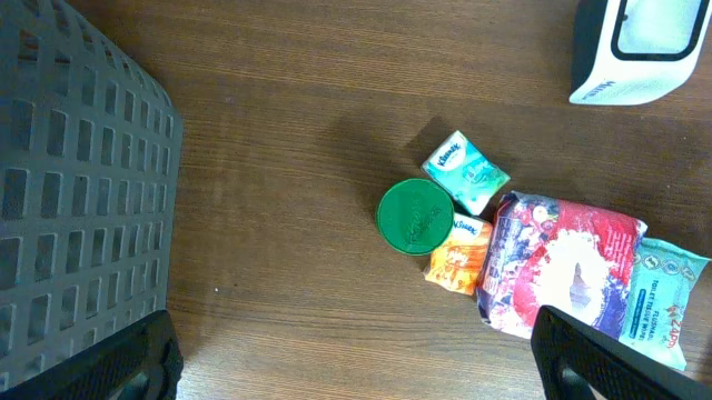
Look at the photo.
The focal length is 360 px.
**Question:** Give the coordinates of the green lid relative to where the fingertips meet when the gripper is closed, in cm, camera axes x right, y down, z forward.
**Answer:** (5.2, -2.4, 21.5)

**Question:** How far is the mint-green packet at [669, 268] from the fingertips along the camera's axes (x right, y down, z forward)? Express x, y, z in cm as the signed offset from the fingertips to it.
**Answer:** (30.0, 3.1, 24.8)

